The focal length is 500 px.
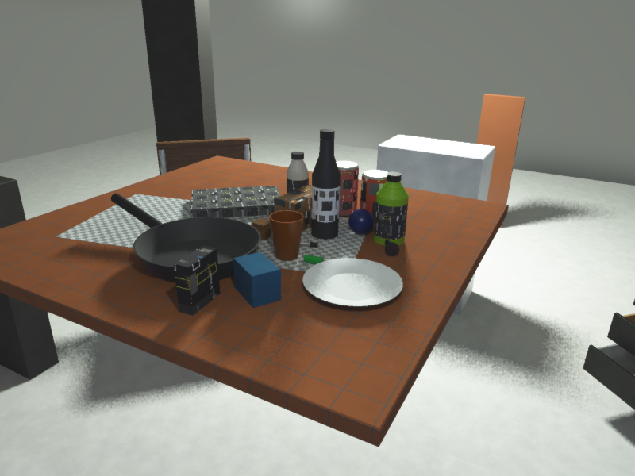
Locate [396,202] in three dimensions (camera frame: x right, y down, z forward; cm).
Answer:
(16.2, -7.2, 103.2)

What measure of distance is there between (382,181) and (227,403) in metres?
1.234

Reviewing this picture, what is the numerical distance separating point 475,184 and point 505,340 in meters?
0.745

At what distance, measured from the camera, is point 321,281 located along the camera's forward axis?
909 millimetres

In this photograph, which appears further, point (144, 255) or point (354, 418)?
point (144, 255)

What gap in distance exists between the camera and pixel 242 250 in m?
1.029

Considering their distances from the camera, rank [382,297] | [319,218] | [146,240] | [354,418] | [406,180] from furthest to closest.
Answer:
[406,180] → [319,218] → [146,240] → [382,297] → [354,418]

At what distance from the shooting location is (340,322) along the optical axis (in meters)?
0.799

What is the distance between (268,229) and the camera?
1090 millimetres

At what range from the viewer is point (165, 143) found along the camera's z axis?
2.242 meters

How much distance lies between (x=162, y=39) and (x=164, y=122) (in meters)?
0.434

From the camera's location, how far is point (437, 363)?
219.1 centimetres

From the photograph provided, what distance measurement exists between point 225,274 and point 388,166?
5.504 feet

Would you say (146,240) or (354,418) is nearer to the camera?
(354,418)

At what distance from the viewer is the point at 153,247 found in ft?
3.300

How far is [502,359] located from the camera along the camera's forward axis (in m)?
2.224

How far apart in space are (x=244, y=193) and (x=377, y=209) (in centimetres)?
39.3

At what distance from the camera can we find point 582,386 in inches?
81.45

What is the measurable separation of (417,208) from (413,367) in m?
0.654

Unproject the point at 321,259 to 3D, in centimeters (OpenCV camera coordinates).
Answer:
(0.7, 4.1, 97.5)

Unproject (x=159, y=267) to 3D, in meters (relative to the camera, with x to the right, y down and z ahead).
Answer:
(-0.277, 0.052, 0.881)

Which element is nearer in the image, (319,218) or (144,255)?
(144,255)

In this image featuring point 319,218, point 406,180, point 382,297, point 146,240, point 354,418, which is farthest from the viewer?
point 406,180
